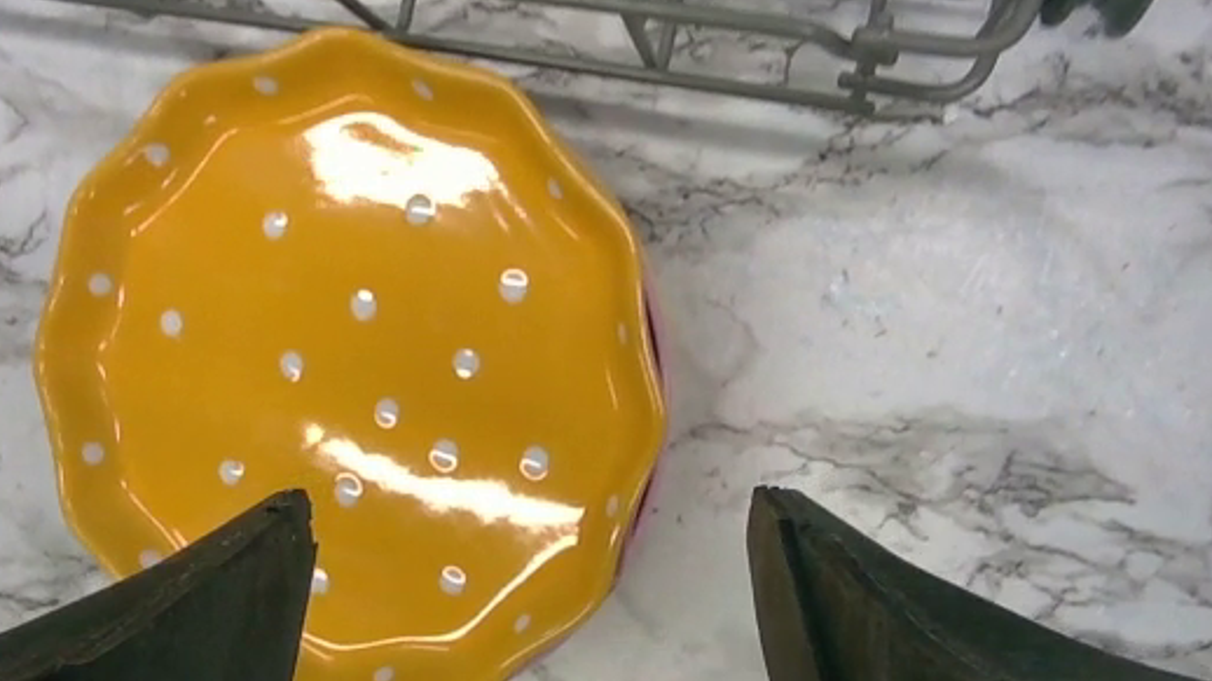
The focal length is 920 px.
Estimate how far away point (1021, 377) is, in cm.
28.4
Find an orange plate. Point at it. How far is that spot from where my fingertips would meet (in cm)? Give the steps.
Where the fingertips would meet: pixel (535, 513), depth ≈ 14.9 cm
Orange plate: pixel (342, 279), depth ≈ 27.1 cm
Forward = object depth − fingertip depth = 27.1 − 14.9 = 12.2 cm
Right of the fingertips ≈ -6.2 cm
Down from the fingertips ≈ -5.3 cm
Distance = √(forward² + right² + down²) = √(12.2² + (-6.2)² + (-5.3)²) = 14.7 cm
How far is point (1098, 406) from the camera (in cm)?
28.1
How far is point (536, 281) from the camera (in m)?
0.256
